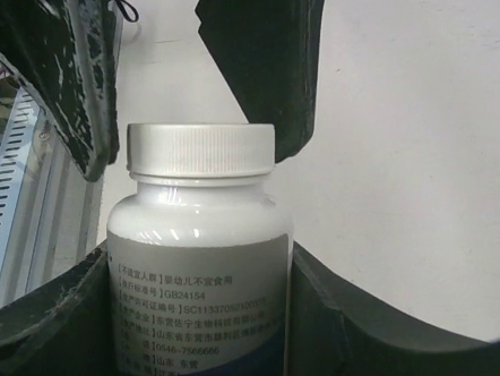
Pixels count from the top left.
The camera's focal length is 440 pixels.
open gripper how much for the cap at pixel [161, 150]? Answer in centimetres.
1.2 cm
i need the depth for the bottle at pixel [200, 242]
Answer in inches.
3.8 in
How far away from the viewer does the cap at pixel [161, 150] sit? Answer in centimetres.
10.0 cm
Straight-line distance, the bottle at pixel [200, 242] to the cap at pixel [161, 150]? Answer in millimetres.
23 mm
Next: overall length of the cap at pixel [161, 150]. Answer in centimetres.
3.6 cm
